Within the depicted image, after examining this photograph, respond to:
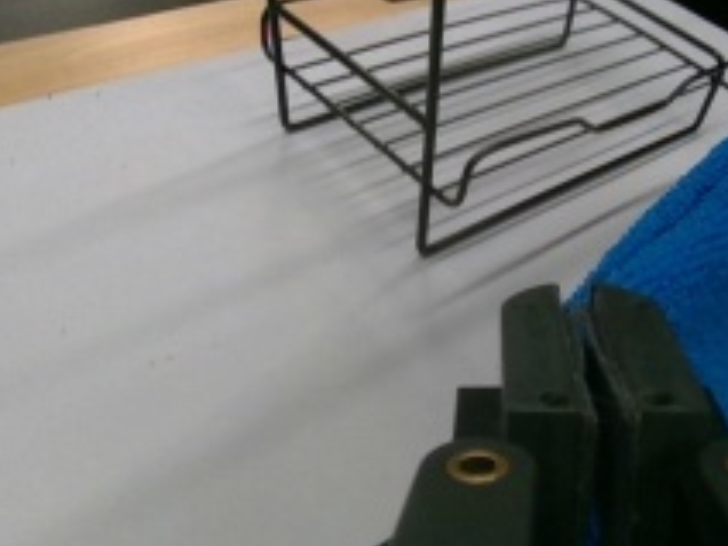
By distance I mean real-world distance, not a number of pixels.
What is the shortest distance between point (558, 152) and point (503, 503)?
0.332 m

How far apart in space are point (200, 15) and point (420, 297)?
0.951 feet

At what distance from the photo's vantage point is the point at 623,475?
7.4 cm

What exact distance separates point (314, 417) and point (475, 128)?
19.4 cm

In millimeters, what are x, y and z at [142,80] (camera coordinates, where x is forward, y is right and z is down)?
(401, -107, -95)

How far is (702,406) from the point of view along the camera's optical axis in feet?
0.231

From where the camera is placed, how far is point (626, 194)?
35.1 cm

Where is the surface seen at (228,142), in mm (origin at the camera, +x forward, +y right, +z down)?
(366, -61, -60)

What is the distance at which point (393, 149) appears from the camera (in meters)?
0.368

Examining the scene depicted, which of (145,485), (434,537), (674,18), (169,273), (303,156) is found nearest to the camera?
(434,537)

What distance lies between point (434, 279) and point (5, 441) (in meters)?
0.156

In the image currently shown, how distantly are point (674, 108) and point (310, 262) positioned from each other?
9.54 inches

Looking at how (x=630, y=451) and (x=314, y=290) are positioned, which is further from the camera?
(x=314, y=290)

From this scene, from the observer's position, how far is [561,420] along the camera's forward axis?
74 mm

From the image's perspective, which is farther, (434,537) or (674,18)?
(674,18)

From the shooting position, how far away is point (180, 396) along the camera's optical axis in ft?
0.852

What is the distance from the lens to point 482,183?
0.352 metres

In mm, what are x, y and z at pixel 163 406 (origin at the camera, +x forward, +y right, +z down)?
(256, -64, 44)

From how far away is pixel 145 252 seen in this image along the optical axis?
0.310 metres

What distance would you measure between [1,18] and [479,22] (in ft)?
4.992

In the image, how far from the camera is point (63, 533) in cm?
22.4

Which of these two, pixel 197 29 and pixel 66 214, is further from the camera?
pixel 197 29

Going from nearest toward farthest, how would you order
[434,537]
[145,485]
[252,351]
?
[434,537], [145,485], [252,351]
